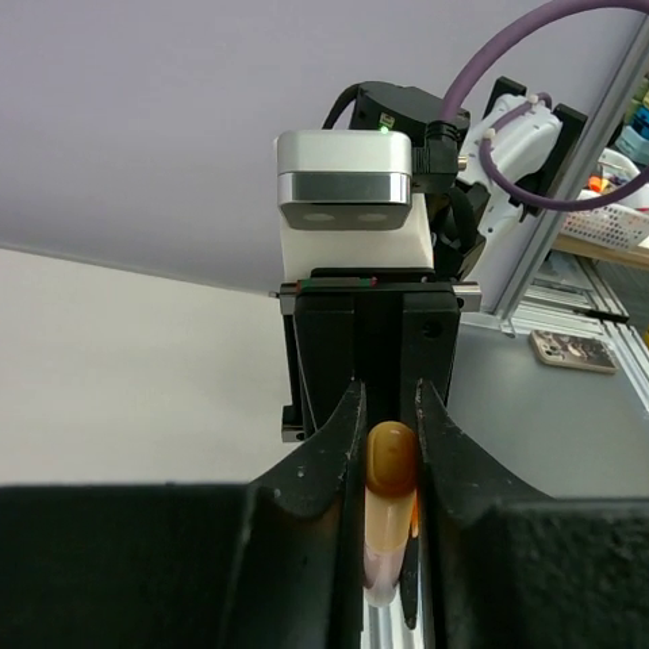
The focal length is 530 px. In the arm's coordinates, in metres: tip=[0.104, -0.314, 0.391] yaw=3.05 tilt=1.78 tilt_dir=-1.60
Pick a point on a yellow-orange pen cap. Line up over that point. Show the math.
Yellow-orange pen cap: at (392, 442)
Where the gripper would land: below the image
Offset right in the image ≈ -0.001 m
Offset up in the image ≈ -0.025 m, after correcting for the viewing angle (in raw pixels, the point is above the landing spot)
Image right, in the arm's axes = (cos(yaw), sin(yaw)) = (cos(3.05), sin(3.05)) = (-0.996, 0.091)
Image up, in the arm's axes = (-sin(yaw), cos(yaw)) = (-0.091, -0.996)
Move = offset right × image right + offset up × image up = -0.001 × (-0.996, 0.091) + (-0.025) × (-0.091, -0.996) = (0.003, 0.025) m
Target = tip + move = (0.104, -0.314) + (0.003, 0.025) = (0.107, -0.289) m
Distance to move = √(0.003² + 0.025²) = 0.025 m
Lined up before moving (within 0.02 m)? 0.025 ≥ 0.02, so no
